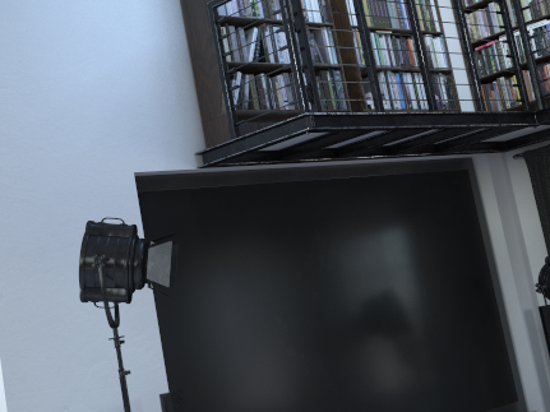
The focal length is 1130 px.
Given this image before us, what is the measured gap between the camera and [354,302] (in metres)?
7.55

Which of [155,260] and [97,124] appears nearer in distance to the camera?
[155,260]

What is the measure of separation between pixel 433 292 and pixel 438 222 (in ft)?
1.76

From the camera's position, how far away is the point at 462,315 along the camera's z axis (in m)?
8.30

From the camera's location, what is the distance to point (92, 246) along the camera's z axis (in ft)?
17.3

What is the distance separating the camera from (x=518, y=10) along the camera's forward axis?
762cm

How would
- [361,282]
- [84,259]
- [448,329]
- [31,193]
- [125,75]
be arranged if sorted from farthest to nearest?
[448,329] > [361,282] > [125,75] > [31,193] > [84,259]

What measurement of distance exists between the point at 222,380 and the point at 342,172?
1.79m

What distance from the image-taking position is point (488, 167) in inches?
343

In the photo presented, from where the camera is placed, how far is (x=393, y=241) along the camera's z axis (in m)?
7.94

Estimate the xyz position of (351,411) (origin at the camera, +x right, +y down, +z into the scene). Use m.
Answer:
(0.49, 1.29, 7.33)

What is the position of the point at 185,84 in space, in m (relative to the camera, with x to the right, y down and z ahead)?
(-0.54, -0.73, 6.75)

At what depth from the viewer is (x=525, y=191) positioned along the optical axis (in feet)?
28.8

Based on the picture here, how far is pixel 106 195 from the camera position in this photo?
6205 mm

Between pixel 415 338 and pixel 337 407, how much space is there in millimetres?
926

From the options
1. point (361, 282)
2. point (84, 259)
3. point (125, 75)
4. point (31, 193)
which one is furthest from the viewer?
point (361, 282)

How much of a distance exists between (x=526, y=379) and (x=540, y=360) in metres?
0.18

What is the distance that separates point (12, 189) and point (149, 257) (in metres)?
0.99

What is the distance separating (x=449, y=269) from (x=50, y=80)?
3516mm

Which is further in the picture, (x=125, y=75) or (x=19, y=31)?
(x=125, y=75)

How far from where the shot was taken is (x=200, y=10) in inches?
264

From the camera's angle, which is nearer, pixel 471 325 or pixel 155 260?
pixel 155 260

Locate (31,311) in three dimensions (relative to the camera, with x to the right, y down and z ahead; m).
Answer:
(-1.22, 0.52, 5.76)
